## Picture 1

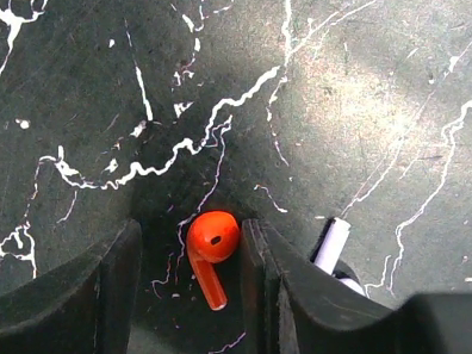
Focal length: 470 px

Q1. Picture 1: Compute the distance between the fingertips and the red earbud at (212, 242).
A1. The gap from the gripper tips to the red earbud at (212, 242) is around 0.9cm.

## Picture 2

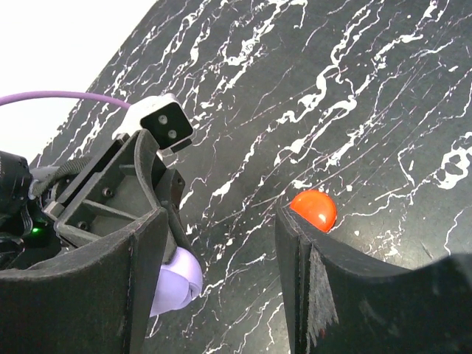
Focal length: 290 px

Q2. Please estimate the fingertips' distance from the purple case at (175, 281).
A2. From the fingertips, the distance to the purple case at (175, 281) comes to 4.3cm.

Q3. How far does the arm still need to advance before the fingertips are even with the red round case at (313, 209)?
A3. The approach-axis offset between the TCP and the red round case at (313, 209) is 8.7cm.

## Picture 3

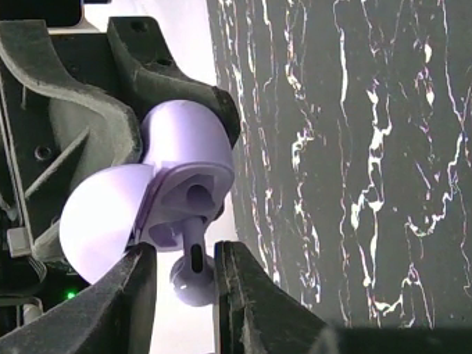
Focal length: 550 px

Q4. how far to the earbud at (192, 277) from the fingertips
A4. The gap between the jaw tips and the earbud at (192, 277) is about 1.0cm.

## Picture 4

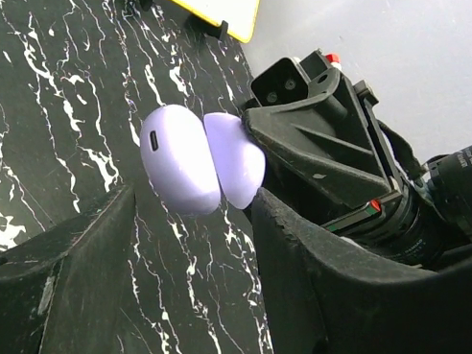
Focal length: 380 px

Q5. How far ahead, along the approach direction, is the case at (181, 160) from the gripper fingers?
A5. Measured along the approach axis, the fingertips are short of the case at (181, 160) by 0.6cm.

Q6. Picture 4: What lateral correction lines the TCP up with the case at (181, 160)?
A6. In the left-right direction, the case at (181, 160) is displaced from the claw by 0.3cm left.

